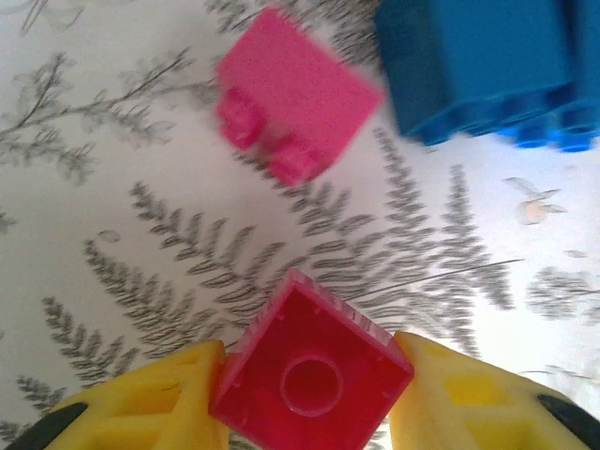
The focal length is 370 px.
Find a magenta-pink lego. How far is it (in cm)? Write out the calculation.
Location: (292, 100)
Edge pixels: (227, 55), (345, 147)
Apparent size = √((345 - 227)² + (147 - 55)²) = 150 px
Real size ≈ 3.1 cm
Distance = focal length · real size / apparent size = 370 · 3.1 / 150 = 7.6 cm
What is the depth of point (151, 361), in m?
0.099
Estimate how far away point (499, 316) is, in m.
0.116
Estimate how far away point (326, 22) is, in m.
0.110
